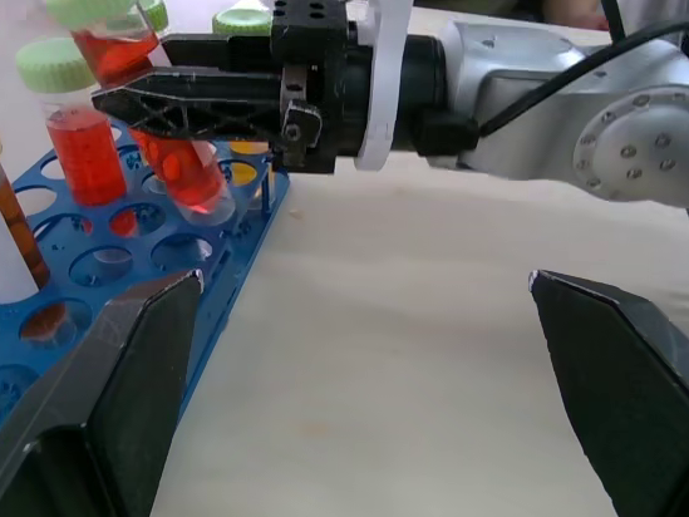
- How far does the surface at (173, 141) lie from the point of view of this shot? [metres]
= 0.204
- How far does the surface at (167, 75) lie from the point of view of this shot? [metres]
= 0.183
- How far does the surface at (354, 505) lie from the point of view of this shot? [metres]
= 0.192
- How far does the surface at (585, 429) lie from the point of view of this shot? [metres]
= 0.084
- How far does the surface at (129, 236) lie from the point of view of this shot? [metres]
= 0.236
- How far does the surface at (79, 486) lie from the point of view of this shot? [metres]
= 0.060
